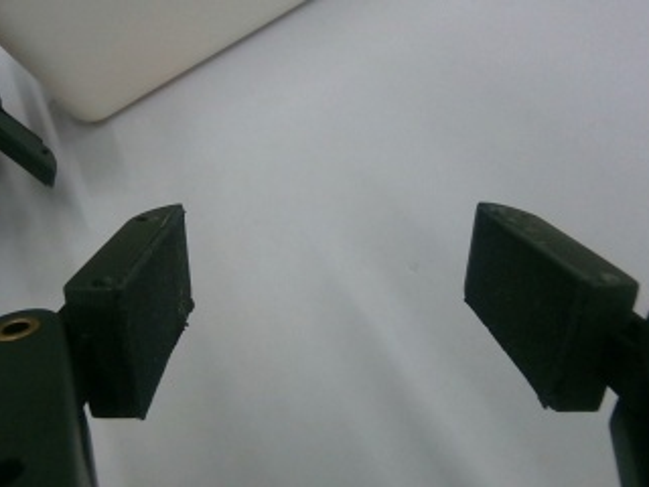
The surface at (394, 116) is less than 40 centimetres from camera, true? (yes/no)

Yes

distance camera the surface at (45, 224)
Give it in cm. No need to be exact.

Looks like 25 centimetres.

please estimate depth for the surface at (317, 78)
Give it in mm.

Its depth is about 269 millimetres.

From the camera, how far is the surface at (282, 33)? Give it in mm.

Depth: 295 millimetres.

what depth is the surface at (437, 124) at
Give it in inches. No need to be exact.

About 9 inches.

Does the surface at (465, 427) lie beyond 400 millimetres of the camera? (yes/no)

No

